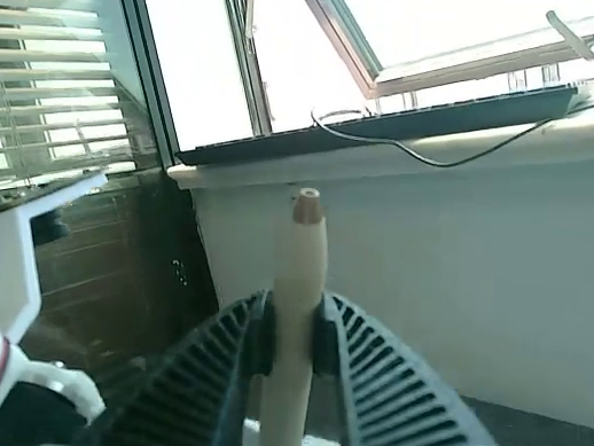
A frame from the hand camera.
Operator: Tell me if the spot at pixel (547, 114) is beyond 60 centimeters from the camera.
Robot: no
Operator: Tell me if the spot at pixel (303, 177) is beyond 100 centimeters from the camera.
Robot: no
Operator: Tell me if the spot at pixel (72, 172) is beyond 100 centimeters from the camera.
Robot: no
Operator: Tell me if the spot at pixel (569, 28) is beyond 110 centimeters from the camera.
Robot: no
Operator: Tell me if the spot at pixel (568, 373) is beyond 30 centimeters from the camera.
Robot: yes
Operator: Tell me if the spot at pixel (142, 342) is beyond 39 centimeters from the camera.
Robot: yes
